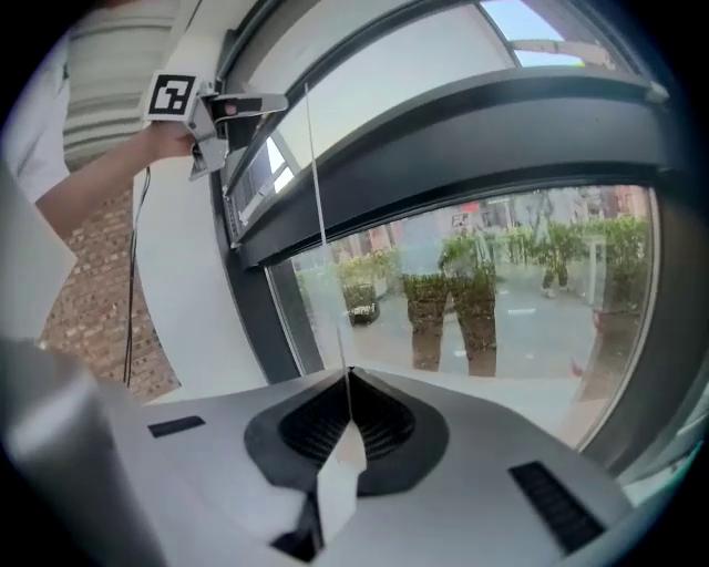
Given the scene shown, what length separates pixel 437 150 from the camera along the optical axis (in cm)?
12.1

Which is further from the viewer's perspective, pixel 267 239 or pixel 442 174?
pixel 267 239

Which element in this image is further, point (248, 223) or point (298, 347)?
point (298, 347)

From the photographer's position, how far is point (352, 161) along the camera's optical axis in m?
0.165

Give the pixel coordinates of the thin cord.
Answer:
[319,212]

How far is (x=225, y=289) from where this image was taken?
0.436 meters

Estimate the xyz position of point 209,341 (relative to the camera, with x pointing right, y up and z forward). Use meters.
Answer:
(-0.426, -0.166, 0.390)

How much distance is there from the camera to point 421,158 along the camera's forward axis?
0.132 meters

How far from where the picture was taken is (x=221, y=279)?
16.81 inches

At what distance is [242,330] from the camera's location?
0.463m

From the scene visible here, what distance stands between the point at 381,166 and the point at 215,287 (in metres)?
0.528

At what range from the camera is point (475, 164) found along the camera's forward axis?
0.109 metres

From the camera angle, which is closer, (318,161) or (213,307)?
(318,161)

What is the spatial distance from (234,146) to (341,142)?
190mm

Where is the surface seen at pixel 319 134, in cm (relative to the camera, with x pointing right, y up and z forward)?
(-12.0, 52.4, 45.9)

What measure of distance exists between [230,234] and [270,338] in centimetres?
34.5

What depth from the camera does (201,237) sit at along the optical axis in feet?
1.255

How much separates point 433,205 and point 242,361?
628mm
